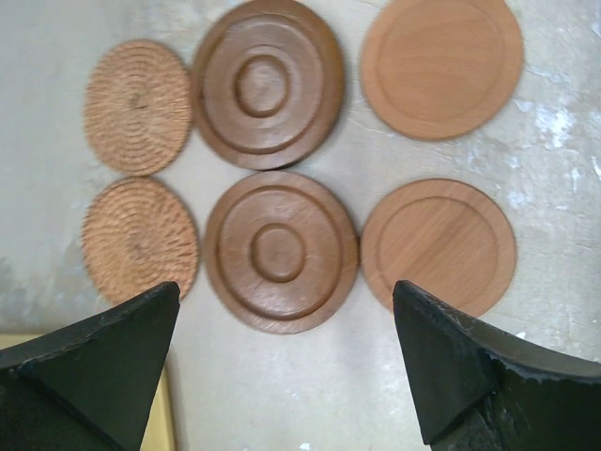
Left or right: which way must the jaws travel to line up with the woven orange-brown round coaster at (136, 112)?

left

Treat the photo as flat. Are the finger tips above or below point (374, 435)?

above

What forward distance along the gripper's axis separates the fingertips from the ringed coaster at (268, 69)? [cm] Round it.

16 centimeters

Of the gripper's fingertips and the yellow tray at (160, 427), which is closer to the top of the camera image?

the gripper's fingertips

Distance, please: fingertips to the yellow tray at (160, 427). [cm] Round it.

22 centimeters

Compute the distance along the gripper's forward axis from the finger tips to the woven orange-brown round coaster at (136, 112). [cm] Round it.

17 centimeters

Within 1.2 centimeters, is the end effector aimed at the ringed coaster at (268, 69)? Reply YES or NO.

NO

